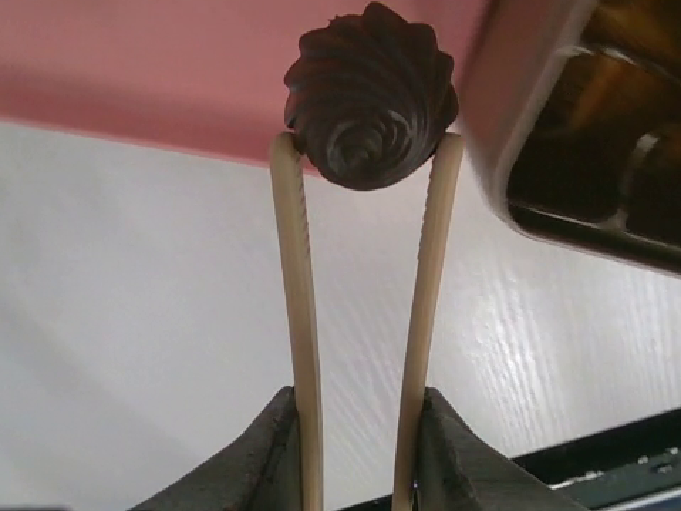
> Would the part of the pink tray at pixel (144, 60) be in the half of this photo touching the neighbouring image if the neighbour went on the right?
no
> If the pink tray at pixel (144, 60) were pushed directly toward the centre of the photo, which way would it move in the image, left or right?
right
